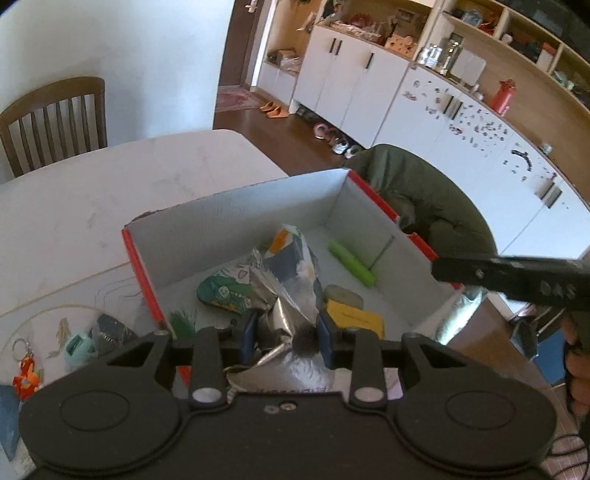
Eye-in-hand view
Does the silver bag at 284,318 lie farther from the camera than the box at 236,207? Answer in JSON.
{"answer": false}
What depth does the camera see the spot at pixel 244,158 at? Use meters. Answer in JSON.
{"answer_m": 0.493}
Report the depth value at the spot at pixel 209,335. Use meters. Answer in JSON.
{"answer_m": 0.097}
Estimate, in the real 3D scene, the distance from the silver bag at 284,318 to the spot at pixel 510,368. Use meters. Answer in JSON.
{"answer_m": 1.934}
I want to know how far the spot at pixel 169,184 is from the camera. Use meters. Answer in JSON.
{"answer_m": 0.399}
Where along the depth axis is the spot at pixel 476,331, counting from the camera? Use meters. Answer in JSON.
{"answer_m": 1.355}
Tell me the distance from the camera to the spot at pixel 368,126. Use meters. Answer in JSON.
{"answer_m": 1.867}
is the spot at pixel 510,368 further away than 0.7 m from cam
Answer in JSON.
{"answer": true}
